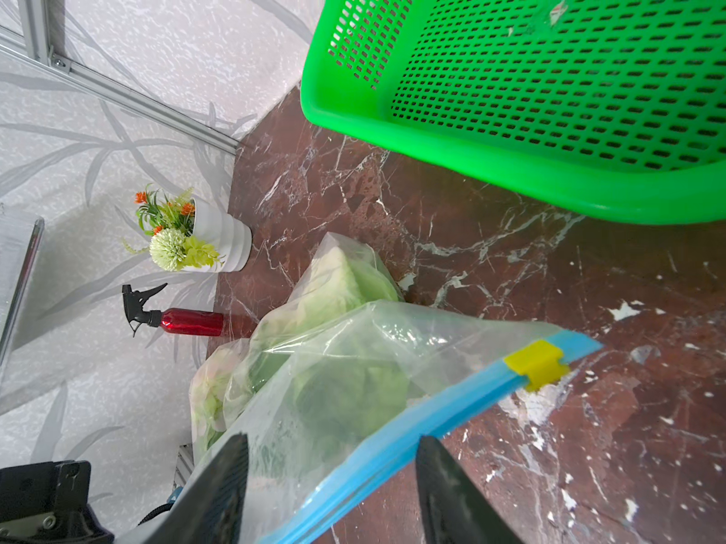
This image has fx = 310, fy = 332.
Suppose you drive the end effector forward by 7 cm. Would you still come up short of the green basket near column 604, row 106? (yes/no) yes
Need to align with the green basket: what's my horizontal and vertical correction in centimeters? Just the number. Positive means right and down. (17.7, -9.0)
